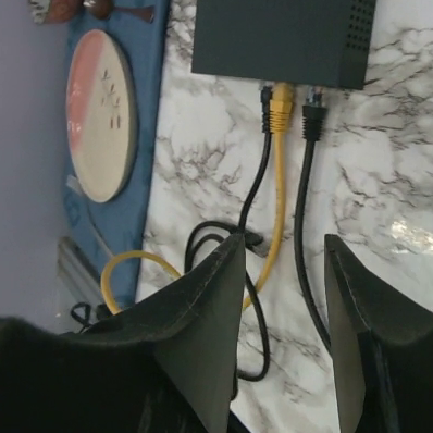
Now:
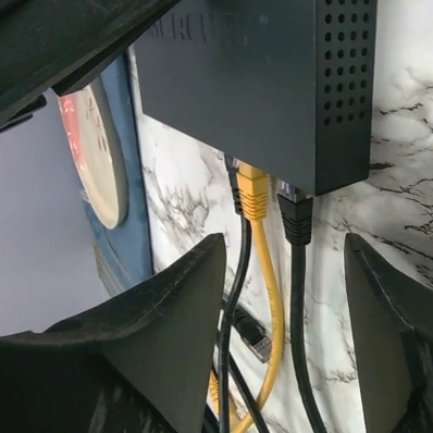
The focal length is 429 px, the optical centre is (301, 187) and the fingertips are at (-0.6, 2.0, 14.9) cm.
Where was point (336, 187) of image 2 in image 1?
[347, 87]
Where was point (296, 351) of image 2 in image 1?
[297, 235]
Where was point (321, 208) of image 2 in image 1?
[328, 119]
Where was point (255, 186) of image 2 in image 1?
[284, 106]
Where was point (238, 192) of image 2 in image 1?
[269, 113]
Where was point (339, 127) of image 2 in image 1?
[353, 51]
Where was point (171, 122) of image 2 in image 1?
[221, 71]
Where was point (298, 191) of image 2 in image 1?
[319, 98]
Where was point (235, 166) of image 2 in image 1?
[271, 92]
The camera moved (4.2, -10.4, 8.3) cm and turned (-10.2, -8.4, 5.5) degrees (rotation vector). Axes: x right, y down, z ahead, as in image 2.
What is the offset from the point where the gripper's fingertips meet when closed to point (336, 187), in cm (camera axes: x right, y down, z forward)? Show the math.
Same point in image 1: (347, 87)
Lens distortion: small
Corrected for the turn = (347, 87) rotated by (10.2, 8.4, -5.5) degrees = (402, -10)
Shift in y = -10 - 187 = -197 px
Pixels from centre = -10 - 187 = -197 px
Depth = (focal length * move down - pixels from centre * move ahead) / shift = (429 * (-10.4) - (-197) * 8.3) / (-197) = (-4461.6 - (-1635.1)) / (-197) = -2826.5 / (-197) = 14.3 cm
Right of the camera = (x - centre x) * depth / focal length = (336 - 301) * 14.3 / 429 = 1.2 cm
Down from the camera = (y - centre y) * depth / focal length = (187 - 187) * 14.3 / 429 = 0.0 cm
From the fingertips = (right, down, depth) - fingertips = (1.2, 0.0, 14.3) - (-0.6, 2.0, 14.9) = (1.8, -2.0, -0.6) cm
Between the fingers? maybe
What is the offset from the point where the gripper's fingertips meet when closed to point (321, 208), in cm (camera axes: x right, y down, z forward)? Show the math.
Same point in image 1: (328, 119)
Lens distortion: small
Corrected for the turn = (328, 119) rotated by (10.2, 8.4, -5.5) degrees = (384, 30)
Shift in y = 30 - 208 = -178 px
Pixels from centre = 30 - 187 = -157 px
Depth = (focal length * move down - pixels from centre * move ahead) / shift = (429 * (-10.4) - (-157) * 8.3) / (-178) = (-4461.6 - (-1303.1)) / (-178) = -3158.5 / (-178) = 17.7 cm
Right of the camera = (x - centre x) * depth / focal length = (321 - 301) * 17.7 / 429 = 0.8 cm
Down from the camera = (y - centre y) * depth / focal length = (208 - 187) * 17.7 / 429 = 0.9 cm
From the fingertips = (right, down, depth) - fingertips = (0.8, 0.9, 17.7) - (-0.6, 2.0, 14.9) = (1.4, -1.1, 2.8) cm
Between the fingers? no
